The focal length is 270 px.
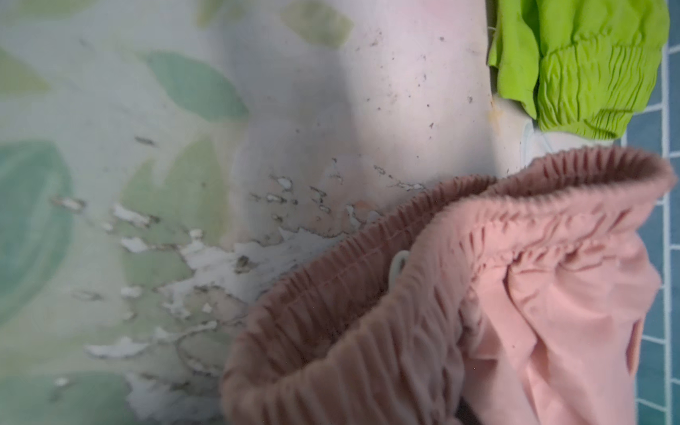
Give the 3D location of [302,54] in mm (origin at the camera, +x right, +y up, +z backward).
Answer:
(-14, 57, -108)

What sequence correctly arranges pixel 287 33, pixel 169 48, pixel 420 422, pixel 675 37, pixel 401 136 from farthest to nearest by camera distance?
pixel 675 37
pixel 401 136
pixel 287 33
pixel 169 48
pixel 420 422

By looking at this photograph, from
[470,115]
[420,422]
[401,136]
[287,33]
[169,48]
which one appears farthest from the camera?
[470,115]

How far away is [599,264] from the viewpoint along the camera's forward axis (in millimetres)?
107

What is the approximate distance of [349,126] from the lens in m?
0.12

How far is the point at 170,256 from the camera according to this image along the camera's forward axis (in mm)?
83

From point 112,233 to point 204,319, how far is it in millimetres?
34

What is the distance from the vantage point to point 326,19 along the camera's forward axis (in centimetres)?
11.4

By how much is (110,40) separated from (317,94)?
6.2 centimetres

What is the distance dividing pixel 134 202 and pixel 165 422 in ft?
0.20

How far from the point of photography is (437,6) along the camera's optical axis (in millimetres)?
151

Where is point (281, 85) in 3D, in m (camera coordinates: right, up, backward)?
(-0.021, 0.044, -0.103)

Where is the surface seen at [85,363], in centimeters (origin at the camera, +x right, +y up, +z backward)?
(-6.6, -3.7, -7.3)

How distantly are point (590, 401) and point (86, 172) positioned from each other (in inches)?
8.61

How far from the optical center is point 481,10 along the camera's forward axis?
0.18m

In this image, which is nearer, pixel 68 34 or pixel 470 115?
pixel 68 34

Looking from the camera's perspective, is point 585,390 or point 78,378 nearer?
point 78,378

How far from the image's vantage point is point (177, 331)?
8.3 cm

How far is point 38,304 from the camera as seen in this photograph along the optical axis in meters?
0.07

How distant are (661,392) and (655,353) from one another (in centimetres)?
6.7

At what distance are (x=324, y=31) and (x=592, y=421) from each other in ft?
0.71

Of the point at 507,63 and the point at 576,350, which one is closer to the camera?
the point at 576,350

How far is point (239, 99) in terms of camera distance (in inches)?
3.73
